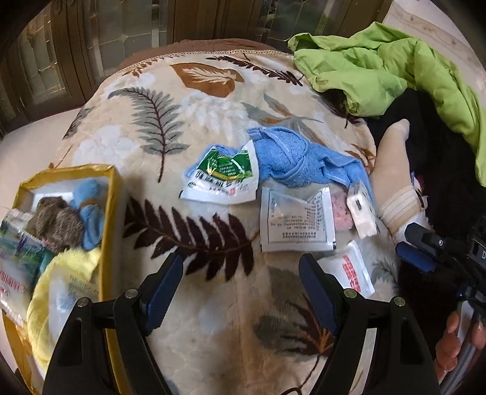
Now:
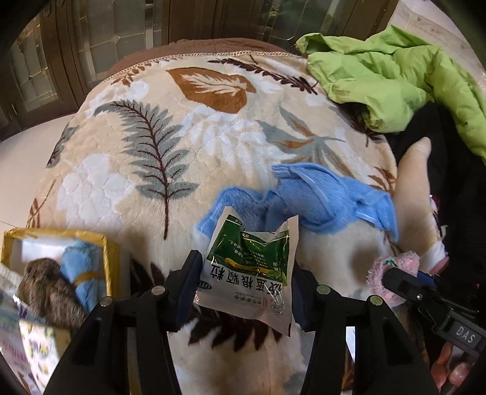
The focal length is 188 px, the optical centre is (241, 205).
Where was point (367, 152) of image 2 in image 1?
[345, 132]
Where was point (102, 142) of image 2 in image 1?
[115, 117]
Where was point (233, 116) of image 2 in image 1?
[223, 99]
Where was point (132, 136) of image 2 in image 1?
[140, 112]
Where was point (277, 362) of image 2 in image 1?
[247, 298]
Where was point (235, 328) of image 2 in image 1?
[209, 257]
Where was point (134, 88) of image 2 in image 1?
[142, 78]
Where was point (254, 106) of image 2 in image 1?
[241, 92]
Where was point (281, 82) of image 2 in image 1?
[269, 75]
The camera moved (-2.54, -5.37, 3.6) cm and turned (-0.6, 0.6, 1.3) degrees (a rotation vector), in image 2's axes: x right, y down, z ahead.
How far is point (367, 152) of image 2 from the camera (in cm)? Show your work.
In image 1: (345, 132)
Lens distortion: too large to triangulate
Estimated depth ≈ 25.7 cm
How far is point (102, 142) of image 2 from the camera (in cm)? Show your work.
In image 1: (115, 117)
Lens distortion: too large to triangulate
Estimated depth ≈ 17.2 cm
